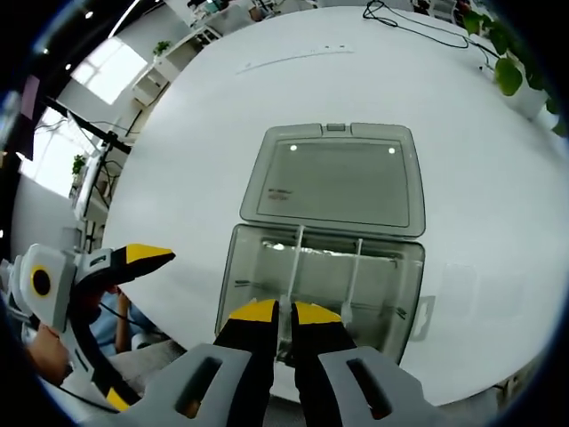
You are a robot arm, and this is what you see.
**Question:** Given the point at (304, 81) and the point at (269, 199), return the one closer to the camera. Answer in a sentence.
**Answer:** In the comparison between the point at (304, 81) and the point at (269, 199), the closer to the camera is the point at (269, 199).

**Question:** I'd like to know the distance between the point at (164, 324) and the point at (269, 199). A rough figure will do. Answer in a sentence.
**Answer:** The 3D distance between the point at (164, 324) and the point at (269, 199) comes to 27 centimeters.

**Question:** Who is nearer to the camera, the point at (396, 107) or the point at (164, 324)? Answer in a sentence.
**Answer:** In the comparison between the point at (396, 107) and the point at (164, 324), the closer to the camera is the point at (396, 107).

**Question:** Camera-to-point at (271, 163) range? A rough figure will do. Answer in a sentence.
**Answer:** Along the camera's viewing axis, the point at (271, 163) is 20 centimeters out.

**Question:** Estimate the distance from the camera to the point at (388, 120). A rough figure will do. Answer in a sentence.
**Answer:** The camera's distance to the point at (388, 120) comes out to 19 centimeters.

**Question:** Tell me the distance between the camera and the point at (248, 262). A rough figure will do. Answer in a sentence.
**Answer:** The point at (248, 262) lies at roughly 18 centimeters from the camera.

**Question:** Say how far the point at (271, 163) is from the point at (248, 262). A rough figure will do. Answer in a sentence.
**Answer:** From the point at (271, 163) to the point at (248, 262) it is 11 centimeters.

